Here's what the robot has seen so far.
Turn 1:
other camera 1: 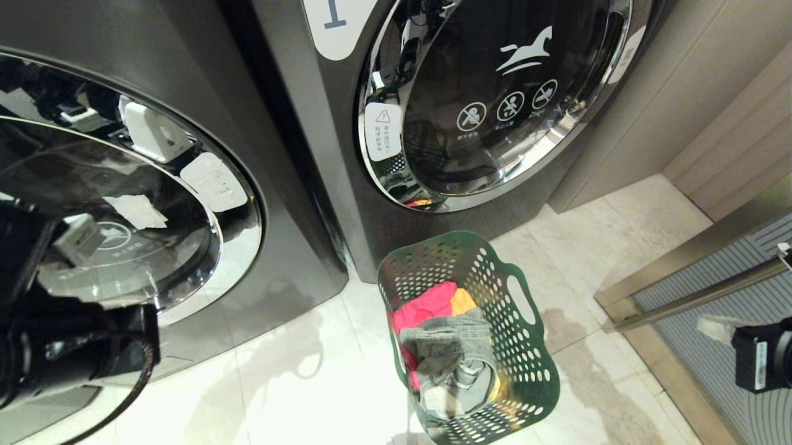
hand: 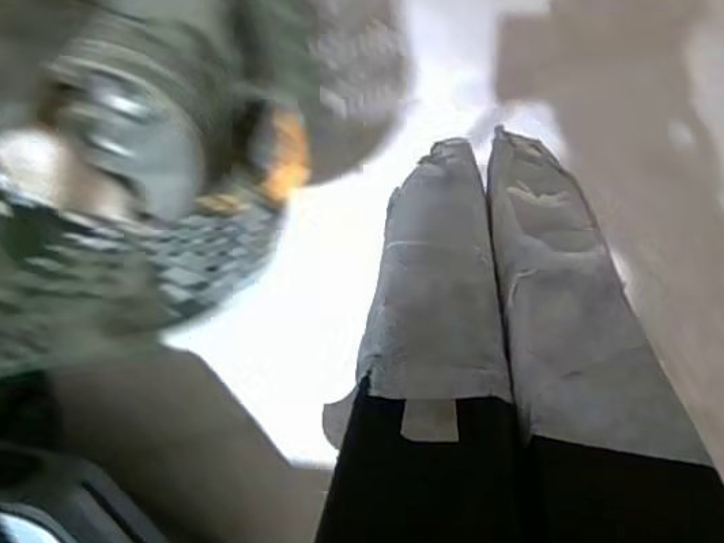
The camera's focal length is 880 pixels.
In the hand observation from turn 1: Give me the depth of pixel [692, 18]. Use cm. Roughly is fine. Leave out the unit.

63

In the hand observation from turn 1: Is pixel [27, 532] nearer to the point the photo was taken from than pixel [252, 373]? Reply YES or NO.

YES

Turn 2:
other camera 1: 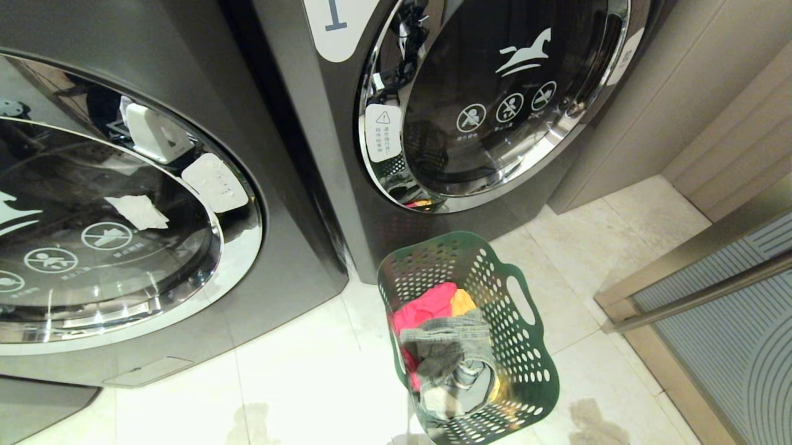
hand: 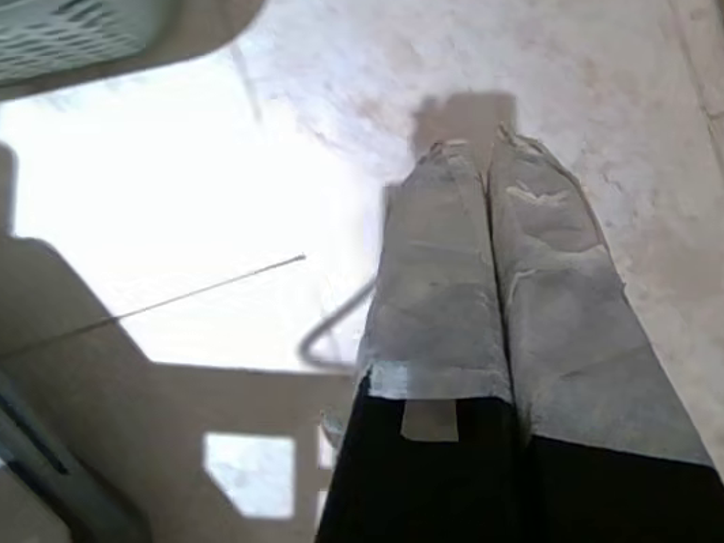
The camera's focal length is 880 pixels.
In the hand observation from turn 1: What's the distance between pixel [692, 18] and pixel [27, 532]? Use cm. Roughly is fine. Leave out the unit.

56

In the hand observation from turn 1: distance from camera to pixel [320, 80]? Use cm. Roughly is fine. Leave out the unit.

66

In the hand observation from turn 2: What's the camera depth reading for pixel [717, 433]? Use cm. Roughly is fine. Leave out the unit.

69

